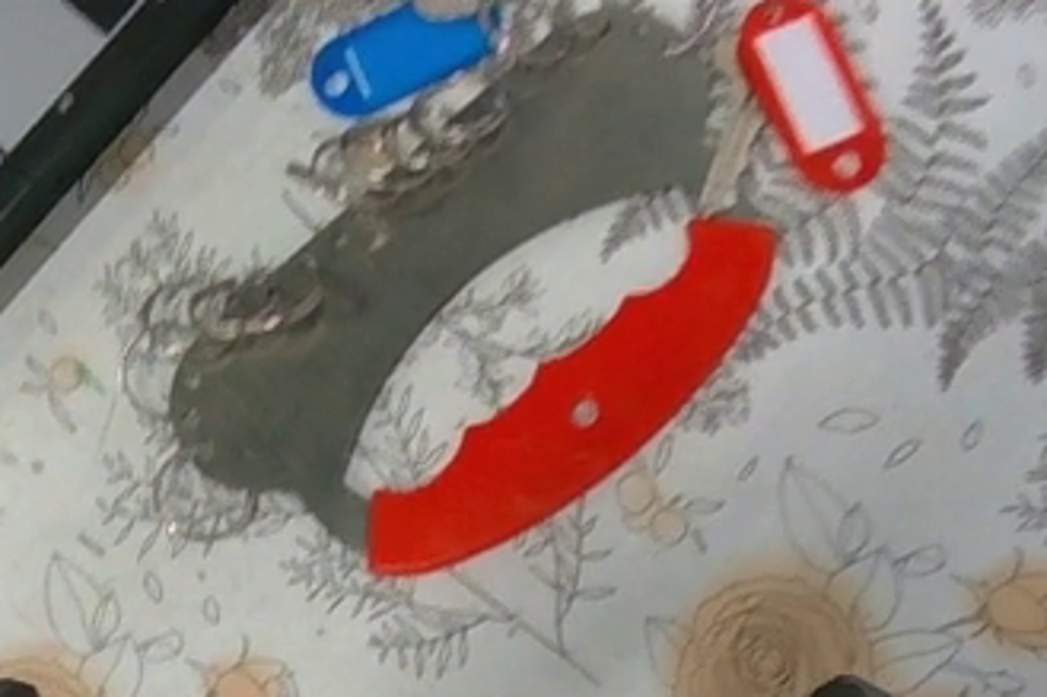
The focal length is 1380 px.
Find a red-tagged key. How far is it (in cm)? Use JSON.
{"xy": [806, 84], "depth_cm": 31.4}
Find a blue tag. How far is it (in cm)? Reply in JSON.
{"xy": [393, 58], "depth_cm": 33.1}
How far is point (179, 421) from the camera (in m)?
0.330
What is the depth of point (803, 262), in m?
0.311
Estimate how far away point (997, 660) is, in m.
0.294
